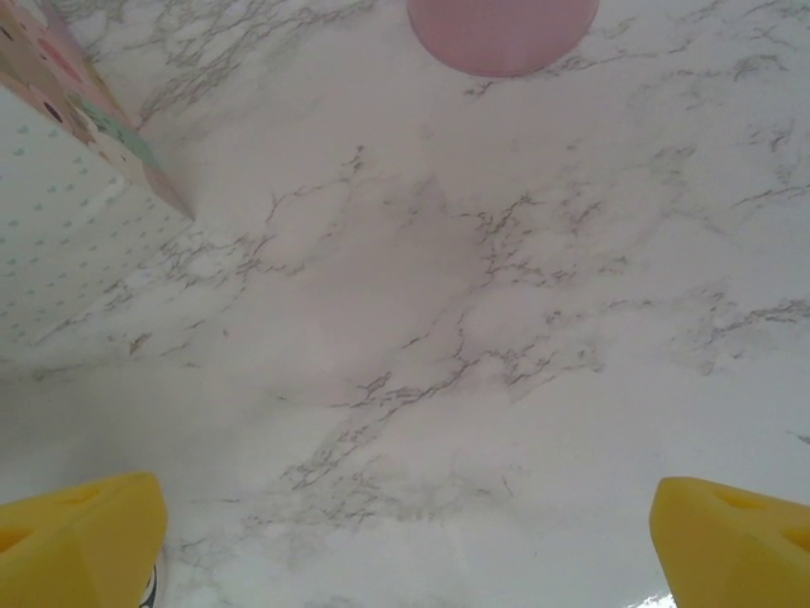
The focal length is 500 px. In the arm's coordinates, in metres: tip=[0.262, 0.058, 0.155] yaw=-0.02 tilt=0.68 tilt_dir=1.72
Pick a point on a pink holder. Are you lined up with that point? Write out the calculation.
Pink holder: pixel (479, 37)
Spot straight below the gripper: (451, 457)
Error right in the picture ≈ 0.019 m
Error up in the picture ≈ 0.198 m
Picture right, in the arm's axes = (cos(yaw), sin(yaw)) = (cos(-0.02), sin(-0.02)) = (1.000, -0.020)
Picture up, in the arm's axes = (-sin(yaw), cos(yaw)) = (0.020, 1.000)
Move = error right * picture right + error up * picture up = 0.019 * (1.000, -0.020) + 0.198 * (0.020, 1.000) = (0.023, 0.198) m
New position = tip + move = (0.262, 0.058) + (0.023, 0.198) = (0.285, 0.256) m
Length of the move = sqrt(0.023^2 + 0.198^2) = 0.199 m
Lined up (within 0.02 m)? 0.199 >= 0.02, so no
